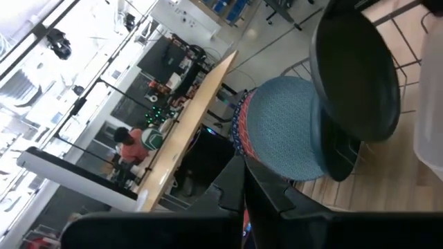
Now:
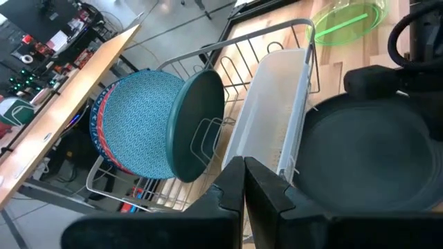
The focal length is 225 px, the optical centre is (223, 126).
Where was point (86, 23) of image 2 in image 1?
[193, 60]
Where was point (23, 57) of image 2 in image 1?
[151, 97]
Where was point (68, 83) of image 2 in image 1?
[184, 112]
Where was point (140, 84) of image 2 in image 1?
[271, 90]
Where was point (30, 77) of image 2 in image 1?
[158, 111]
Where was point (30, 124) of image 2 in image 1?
[161, 148]
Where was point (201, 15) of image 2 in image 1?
[291, 29]
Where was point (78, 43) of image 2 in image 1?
[188, 78]
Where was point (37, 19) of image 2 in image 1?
[160, 66]
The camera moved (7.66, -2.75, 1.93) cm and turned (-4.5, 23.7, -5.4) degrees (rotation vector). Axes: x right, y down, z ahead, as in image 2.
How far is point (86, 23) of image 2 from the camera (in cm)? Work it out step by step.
In image 1: (193, 60)
Lens distortion: small
Without the rotation = (193, 60) rotated by (4.5, -23.7, 5.4) degrees = (93, 20)
Disparity in x = 93 - 86 = 7 px, too small to triangulate
Depth ≈ 237.0 cm
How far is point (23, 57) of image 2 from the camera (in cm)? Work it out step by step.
In image 1: (151, 97)
Lens distortion: small
Without the rotation = (151, 97) rotated by (4.5, -23.7, 5.4) degrees = (27, 54)
Disparity in x = 27 - 23 = 4 px, too small to triangulate
Depth ≈ 235.1 cm
